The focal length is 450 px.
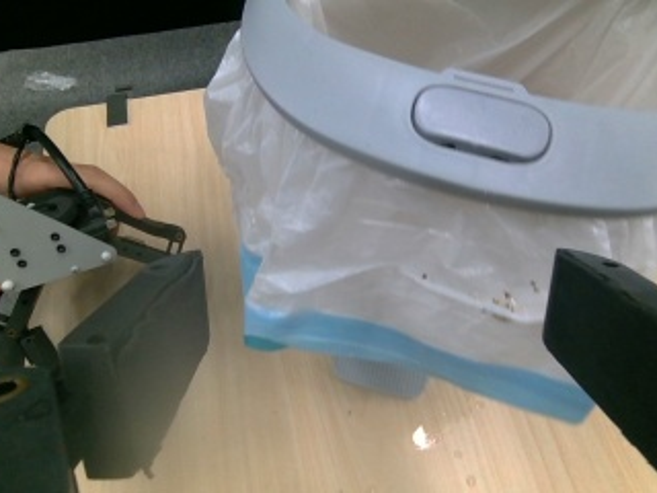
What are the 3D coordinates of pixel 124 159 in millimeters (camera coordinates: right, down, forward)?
(-201, -86, 441)

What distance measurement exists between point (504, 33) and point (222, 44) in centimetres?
143.9

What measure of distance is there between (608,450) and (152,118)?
503mm

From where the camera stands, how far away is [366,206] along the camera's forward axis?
15.0 centimetres

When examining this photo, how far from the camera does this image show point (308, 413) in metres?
0.326

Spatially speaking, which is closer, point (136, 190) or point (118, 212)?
point (118, 212)

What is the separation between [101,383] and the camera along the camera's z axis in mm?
64

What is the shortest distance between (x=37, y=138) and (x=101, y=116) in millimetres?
198

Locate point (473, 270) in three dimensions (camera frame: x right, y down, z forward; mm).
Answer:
(49, 8, 150)

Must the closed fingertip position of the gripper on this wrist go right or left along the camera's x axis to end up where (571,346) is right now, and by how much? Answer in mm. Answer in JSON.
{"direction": "right", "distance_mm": 38}

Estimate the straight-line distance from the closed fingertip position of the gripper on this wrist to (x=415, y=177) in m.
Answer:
0.035

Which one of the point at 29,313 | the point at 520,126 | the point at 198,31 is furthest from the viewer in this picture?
the point at 198,31

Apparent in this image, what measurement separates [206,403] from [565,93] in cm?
32.3

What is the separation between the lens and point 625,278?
0.080 metres

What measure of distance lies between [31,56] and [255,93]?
171.2 cm

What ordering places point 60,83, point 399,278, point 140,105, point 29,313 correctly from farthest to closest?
point 60,83 → point 140,105 → point 29,313 → point 399,278

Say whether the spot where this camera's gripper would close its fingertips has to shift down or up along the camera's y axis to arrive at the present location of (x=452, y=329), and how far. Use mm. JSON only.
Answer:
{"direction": "down", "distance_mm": 24}

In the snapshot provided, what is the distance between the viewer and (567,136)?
0.130 m

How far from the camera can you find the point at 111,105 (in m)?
0.476

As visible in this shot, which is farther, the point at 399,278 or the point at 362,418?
the point at 362,418

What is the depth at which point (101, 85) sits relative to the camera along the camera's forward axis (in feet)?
4.649

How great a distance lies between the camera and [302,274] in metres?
0.176

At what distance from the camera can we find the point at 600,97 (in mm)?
250

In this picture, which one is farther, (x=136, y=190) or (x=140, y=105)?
(x=140, y=105)

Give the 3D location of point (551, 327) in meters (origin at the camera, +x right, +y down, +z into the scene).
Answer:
(0.048, 0.018, 0.095)

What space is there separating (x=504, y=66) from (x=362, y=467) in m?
0.284

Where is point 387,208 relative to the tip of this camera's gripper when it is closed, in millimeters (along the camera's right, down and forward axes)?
(8, -19, 37)
